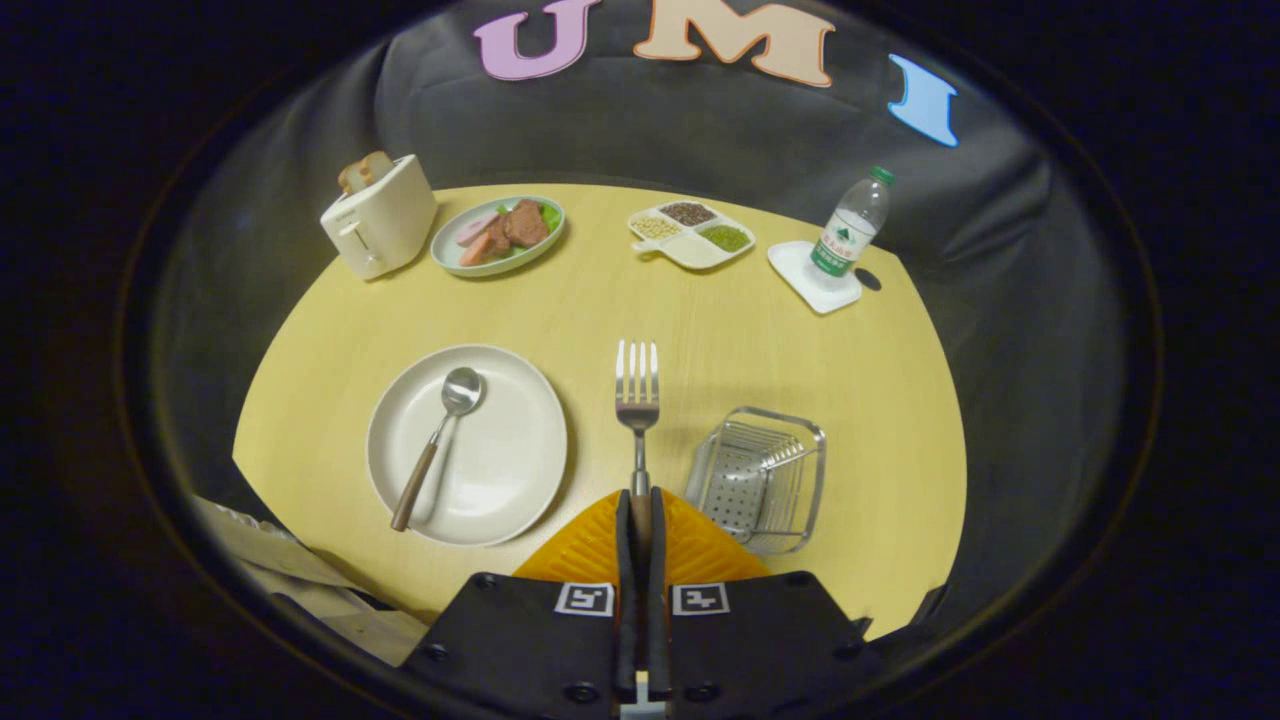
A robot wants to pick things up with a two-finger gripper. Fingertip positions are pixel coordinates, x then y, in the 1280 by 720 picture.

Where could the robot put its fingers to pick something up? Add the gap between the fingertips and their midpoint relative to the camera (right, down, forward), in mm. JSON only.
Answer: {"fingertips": [[772, 458], [815, 421]], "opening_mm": 51, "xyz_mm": [108, 56, 218]}

